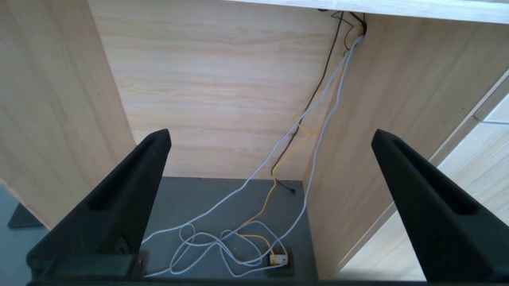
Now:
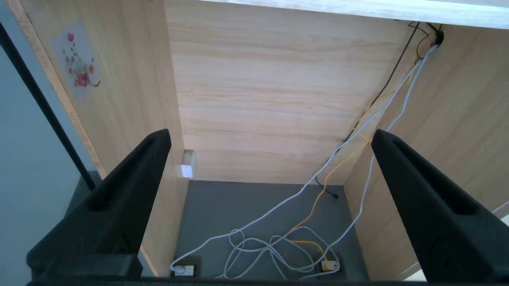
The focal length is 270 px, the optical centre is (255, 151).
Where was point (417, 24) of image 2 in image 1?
[342, 15]
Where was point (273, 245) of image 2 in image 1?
[223, 240]
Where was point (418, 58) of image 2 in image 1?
[346, 49]
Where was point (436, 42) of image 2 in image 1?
[362, 33]
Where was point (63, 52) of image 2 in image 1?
out of view
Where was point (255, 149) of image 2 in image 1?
[206, 144]
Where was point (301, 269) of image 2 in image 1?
[248, 263]
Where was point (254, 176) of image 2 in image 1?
[211, 171]
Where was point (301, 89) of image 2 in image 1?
[240, 82]
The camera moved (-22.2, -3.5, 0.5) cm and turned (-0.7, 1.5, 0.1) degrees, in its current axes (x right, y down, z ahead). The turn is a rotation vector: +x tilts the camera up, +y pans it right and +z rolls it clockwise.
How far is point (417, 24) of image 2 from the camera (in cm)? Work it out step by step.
In image 1: (342, 15)
Lens distortion: small
Corrected for the turn = (342, 15) rotated by (0.7, -1.5, -0.1) degrees = (335, 12)
Shift in x = 335 − 417 = -82 px
Pixels from centre = 335 − 255 = 80 px
Depth = (focal length × move right − pixels from centre × move ahead) / shift = (270 × (-22.2) − 80 × 0.5) / (-82) = (-5994 − 40) / (-82) = -6034 / (-82) = 73.6 cm
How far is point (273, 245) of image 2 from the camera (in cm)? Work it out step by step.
In image 1: (223, 240)
Lens distortion: small
Corrected for the turn = (223, 240) rotated by (0.7, -1.5, -0.1) degrees = (216, 237)
Shift in x = 216 − 273 = -57 px
Pixels from centre = 216 − 255 = -39 px
Depth = (focal length × move right − pixels from centre × move ahead) / shift = (270 × (-22.2) − (-39) × 0.5) / (-57) = (-5994 − (-19.5)) / (-57) = -5974.5 / (-57) = 104.8 cm
